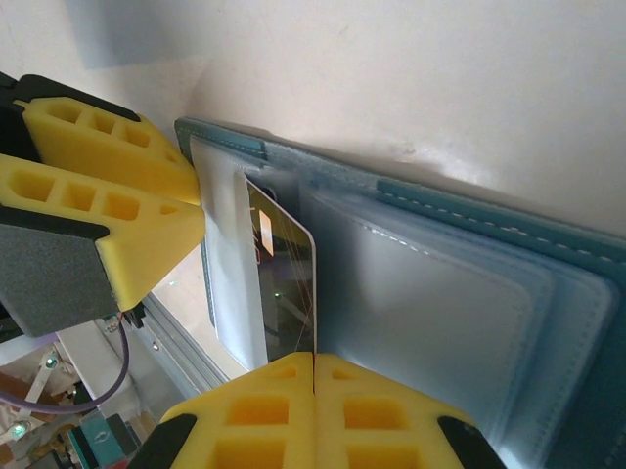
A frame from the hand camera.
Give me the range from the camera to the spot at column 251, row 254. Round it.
The range from the camera to the spot at column 251, row 254 is 13 cm.
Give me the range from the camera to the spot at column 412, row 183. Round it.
The range from the camera to the spot at column 412, row 183 is 8 cm.
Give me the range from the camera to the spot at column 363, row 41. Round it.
The range from the camera to the spot at column 363, row 41 is 8 cm.
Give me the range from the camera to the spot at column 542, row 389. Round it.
The range from the camera to the spot at column 542, row 389 is 7 cm.
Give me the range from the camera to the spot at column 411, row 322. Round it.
The range from the camera to the spot at column 411, row 322 is 9 cm.
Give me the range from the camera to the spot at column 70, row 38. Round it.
The range from the camera to the spot at column 70, row 38 is 21 cm.
